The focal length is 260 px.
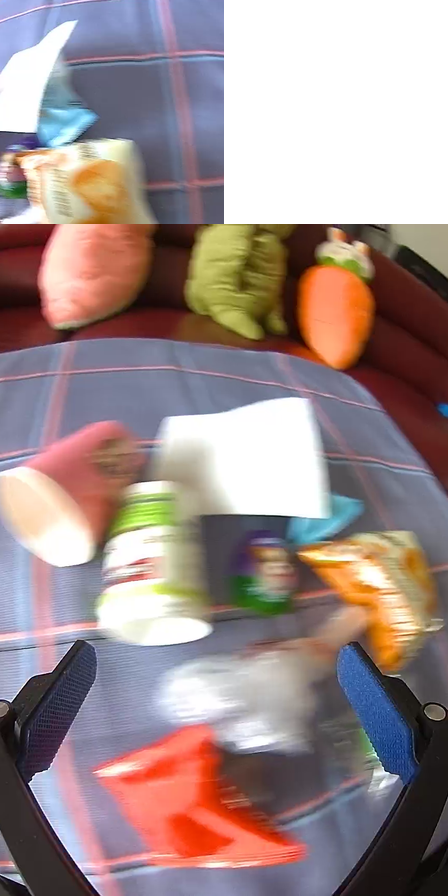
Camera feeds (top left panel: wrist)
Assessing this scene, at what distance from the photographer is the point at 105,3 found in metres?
0.40

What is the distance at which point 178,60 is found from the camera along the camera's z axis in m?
0.31

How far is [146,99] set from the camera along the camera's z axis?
28.7cm

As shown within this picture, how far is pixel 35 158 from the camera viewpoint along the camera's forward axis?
0.21 metres

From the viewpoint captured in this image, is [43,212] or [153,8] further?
[153,8]

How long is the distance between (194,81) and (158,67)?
46mm

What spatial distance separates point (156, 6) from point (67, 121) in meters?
0.24

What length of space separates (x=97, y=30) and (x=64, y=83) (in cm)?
13.0

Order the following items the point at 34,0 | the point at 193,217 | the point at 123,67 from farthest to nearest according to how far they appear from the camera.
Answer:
1. the point at 34,0
2. the point at 123,67
3. the point at 193,217

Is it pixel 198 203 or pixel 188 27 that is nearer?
pixel 198 203

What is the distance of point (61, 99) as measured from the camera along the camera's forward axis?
0.25 metres

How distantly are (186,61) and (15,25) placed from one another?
293 millimetres

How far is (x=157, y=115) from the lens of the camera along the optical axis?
274mm

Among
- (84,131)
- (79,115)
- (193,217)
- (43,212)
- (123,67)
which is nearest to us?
(43,212)

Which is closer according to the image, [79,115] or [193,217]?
[193,217]

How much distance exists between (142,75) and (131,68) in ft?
0.06

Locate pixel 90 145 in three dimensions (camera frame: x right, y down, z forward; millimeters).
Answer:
(-18, 27, 210)

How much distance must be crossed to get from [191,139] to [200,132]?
0.50 inches

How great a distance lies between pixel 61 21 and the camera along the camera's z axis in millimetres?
393

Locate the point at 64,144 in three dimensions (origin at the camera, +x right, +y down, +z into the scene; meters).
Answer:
(-0.049, 0.032, 0.261)

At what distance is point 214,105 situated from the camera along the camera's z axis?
26.9cm

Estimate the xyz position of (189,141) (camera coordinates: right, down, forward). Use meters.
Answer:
(0.077, 0.028, 0.252)

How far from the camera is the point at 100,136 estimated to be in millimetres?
272
